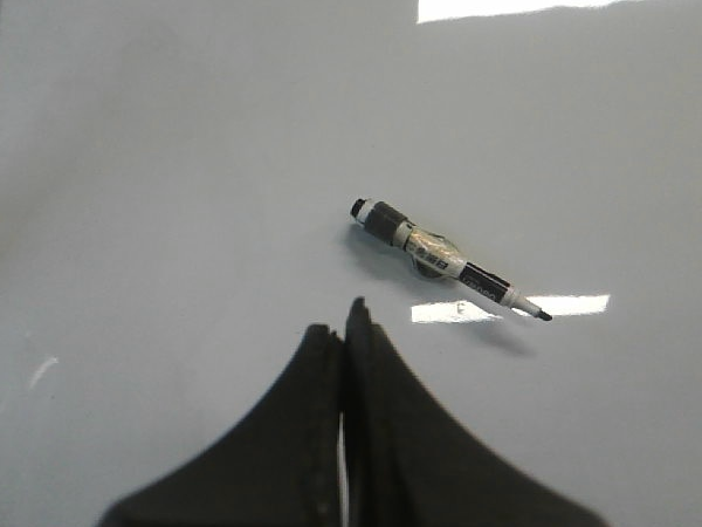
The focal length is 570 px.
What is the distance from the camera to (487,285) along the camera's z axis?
1.148 ft

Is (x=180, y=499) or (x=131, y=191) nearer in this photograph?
(x=180, y=499)

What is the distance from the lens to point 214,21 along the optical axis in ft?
1.37

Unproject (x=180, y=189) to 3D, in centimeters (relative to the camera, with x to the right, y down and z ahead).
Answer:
(-11.9, -5.2, 39.7)

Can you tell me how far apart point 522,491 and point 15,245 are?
0.41 m

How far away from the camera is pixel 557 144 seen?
15.42 inches

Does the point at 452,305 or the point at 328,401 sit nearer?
the point at 328,401

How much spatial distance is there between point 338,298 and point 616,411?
18.4 centimetres

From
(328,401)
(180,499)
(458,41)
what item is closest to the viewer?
(180,499)

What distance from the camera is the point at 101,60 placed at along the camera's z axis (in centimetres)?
41.7

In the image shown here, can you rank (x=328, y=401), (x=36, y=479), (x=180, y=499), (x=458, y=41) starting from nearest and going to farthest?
(x=180, y=499)
(x=328, y=401)
(x=36, y=479)
(x=458, y=41)

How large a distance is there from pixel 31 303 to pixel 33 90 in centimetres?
15.6

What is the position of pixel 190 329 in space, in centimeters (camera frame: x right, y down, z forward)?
(-10.6, 4.3, 38.0)

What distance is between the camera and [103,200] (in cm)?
39.8

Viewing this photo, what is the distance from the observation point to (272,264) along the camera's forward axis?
1.265ft

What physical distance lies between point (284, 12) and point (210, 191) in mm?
146

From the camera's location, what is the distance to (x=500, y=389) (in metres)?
0.37

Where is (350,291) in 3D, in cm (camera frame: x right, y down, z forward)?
(0.0, 1.8, 38.0)

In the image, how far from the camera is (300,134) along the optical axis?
40.1 cm

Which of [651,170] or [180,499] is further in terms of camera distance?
[651,170]

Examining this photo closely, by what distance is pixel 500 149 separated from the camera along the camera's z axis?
1.289 feet

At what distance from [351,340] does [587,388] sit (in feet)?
0.94

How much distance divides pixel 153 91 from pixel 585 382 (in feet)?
1.16
